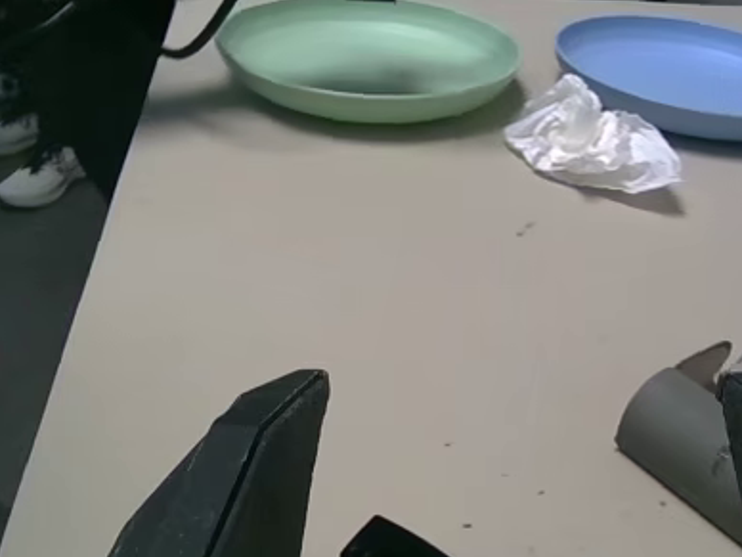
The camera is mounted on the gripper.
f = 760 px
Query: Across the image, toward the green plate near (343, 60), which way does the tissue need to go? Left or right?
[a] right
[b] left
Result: [b] left
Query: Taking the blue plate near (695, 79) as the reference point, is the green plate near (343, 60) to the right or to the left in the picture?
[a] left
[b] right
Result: [a] left
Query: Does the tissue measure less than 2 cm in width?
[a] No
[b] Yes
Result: [a] No
